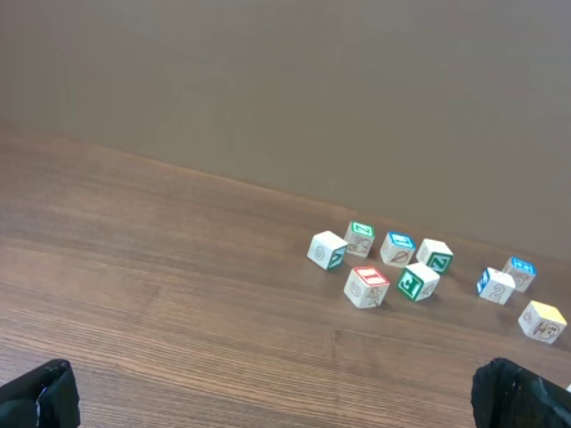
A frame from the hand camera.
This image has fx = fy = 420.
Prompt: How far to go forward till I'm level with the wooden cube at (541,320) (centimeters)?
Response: Around 28.8 centimeters

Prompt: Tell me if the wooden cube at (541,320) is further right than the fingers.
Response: Yes

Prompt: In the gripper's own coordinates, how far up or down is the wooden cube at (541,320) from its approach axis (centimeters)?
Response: 20.7 centimeters down

